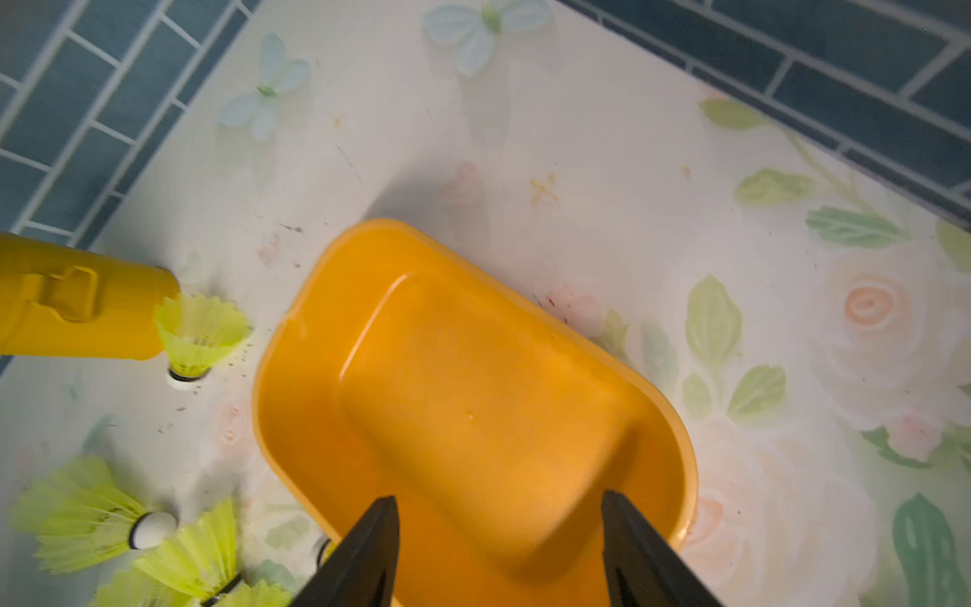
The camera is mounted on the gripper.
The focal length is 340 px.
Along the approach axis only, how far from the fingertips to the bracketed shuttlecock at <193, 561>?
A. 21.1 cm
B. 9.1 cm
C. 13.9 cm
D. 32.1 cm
B. 9.1 cm
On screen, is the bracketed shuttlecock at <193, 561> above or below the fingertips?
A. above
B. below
B. below
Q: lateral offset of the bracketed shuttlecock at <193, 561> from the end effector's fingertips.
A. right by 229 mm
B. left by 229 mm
B. left by 229 mm
